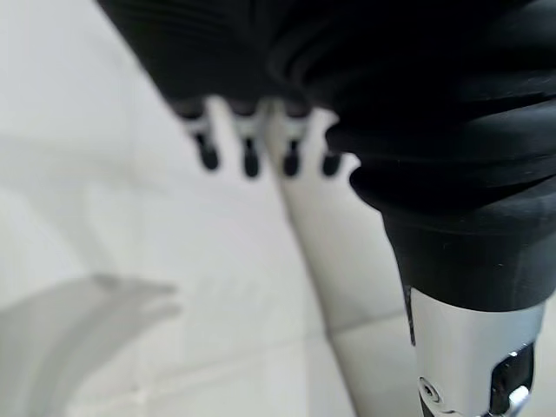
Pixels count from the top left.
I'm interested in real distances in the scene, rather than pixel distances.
The straight-line distance between the spot at <524, 265> and the spot at <45, 334> is 0.228 m.
Relative to the camera, the spot at <45, 334> is deeper than the spot at <358, 188> by 0.083 m.
The distance between the lens and the spot at <524, 265> is 0.069 m.
Measured from the camera, the closer of the spot at <216, 36> and the spot at <491, 378> is the spot at <216, 36>.
The spot at <501, 294> is at a depth of 0.072 m.
From the viewpoint of this photo, the spot at <249, 56> is 0.075 m away.
The distance separating the spot at <249, 56> and the spot at <491, 378> is roughly 0.132 m.
The spot at <501, 294> and the spot at <216, 36> sit about 0.100 m from each other.
